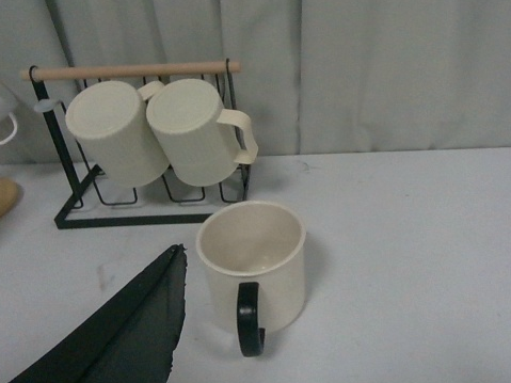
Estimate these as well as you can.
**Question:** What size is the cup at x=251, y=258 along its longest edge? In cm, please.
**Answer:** It comes to about 11.8cm.

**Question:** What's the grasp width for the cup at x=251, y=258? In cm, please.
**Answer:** About 8.0cm, judging by the image.

